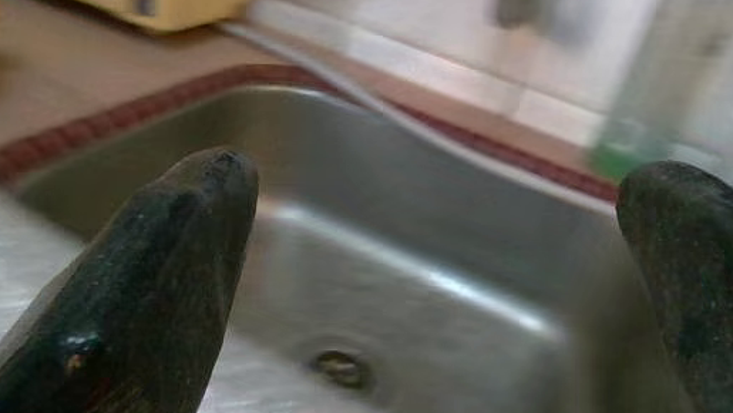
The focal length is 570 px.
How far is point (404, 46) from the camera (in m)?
0.57
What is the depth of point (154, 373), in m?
0.06
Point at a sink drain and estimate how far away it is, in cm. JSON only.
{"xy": [339, 366], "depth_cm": 45.1}
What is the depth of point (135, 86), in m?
0.43
